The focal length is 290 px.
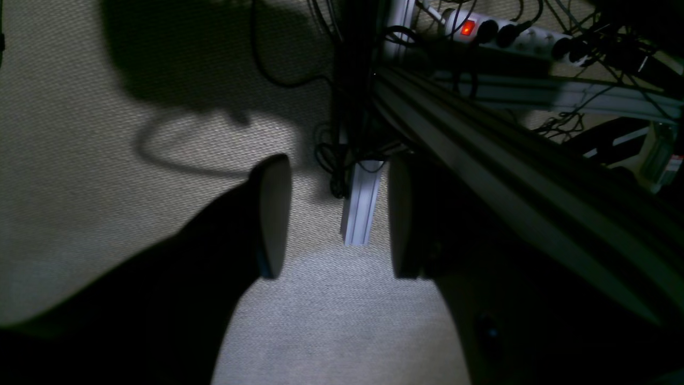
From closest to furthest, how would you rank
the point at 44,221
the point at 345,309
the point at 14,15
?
the point at 14,15 → the point at 44,221 → the point at 345,309

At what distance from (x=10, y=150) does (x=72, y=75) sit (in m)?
0.23

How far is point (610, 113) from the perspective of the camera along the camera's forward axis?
65.6 centimetres

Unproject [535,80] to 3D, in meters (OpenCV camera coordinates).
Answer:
(0.411, -0.238, 0.609)

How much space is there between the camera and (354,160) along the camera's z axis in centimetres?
63.1

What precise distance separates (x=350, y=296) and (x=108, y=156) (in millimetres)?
718

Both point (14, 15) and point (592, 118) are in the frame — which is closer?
point (14, 15)

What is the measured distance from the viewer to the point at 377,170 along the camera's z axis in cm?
64.5

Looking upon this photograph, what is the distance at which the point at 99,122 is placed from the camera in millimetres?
579

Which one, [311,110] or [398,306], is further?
[398,306]

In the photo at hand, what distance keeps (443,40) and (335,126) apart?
0.27 m

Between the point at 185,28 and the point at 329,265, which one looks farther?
the point at 329,265

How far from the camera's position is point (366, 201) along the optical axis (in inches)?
27.12

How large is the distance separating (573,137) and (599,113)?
74 millimetres

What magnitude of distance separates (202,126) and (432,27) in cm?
49.5

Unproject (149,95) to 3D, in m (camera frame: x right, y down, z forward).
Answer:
(-0.367, -0.186, 0.563)

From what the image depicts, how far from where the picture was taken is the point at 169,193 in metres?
0.67

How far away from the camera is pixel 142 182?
0.65 metres

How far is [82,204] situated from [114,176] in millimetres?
111

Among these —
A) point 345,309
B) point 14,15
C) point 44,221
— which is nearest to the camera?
point 14,15

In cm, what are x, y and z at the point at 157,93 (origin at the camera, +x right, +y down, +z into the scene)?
(-35.3, -18.9, 56.3)

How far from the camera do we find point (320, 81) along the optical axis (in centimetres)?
57.8

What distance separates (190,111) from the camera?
1.919 feet
